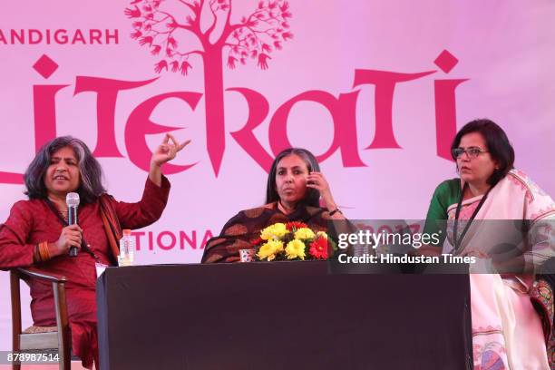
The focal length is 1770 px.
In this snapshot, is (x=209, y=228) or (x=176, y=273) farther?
(x=209, y=228)

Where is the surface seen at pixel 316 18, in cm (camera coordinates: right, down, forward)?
(25, -107, 1132)

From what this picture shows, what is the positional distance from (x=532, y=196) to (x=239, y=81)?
3.36 m

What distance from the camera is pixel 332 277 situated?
6.45m

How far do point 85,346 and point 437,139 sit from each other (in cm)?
385

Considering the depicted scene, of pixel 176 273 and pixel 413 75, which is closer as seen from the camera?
pixel 176 273

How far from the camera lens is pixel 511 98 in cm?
1147

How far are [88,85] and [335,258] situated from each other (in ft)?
15.9

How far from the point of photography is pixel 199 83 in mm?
11219

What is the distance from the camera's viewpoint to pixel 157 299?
20.9 feet

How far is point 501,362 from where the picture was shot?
6.98m

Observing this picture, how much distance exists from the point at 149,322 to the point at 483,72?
554cm

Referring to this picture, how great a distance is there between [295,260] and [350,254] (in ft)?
0.70

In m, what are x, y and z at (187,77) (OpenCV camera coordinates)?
(-0.57, -0.68, 11.22)

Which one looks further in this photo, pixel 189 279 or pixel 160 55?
pixel 160 55

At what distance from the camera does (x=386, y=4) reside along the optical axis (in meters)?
11.4

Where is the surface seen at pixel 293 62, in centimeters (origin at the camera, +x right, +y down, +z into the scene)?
(10, -79, 1129)

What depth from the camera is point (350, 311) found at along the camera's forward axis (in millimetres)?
6422

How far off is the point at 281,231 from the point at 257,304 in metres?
1.30

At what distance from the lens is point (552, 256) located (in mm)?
7953

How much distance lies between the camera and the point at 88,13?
11.1 metres
